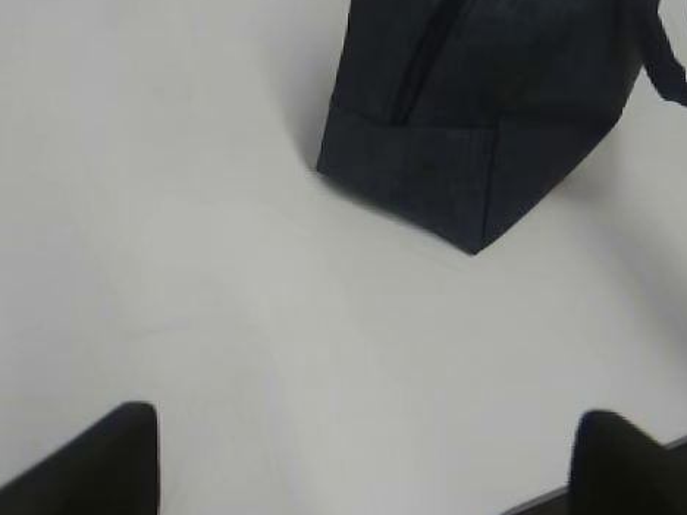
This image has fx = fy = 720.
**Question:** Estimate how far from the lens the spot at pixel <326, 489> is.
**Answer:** Around 12.8 in

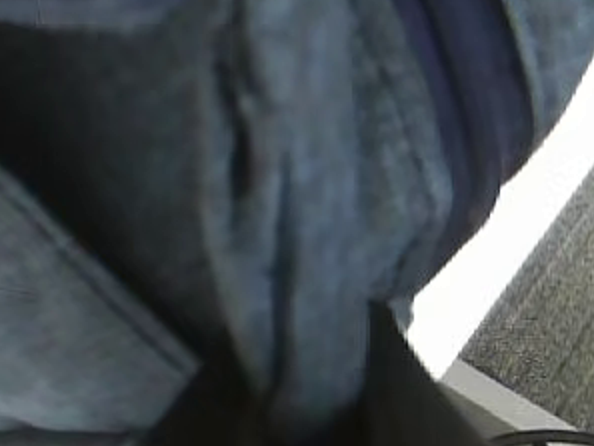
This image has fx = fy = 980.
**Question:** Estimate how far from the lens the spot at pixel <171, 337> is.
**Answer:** Around 4.4 in

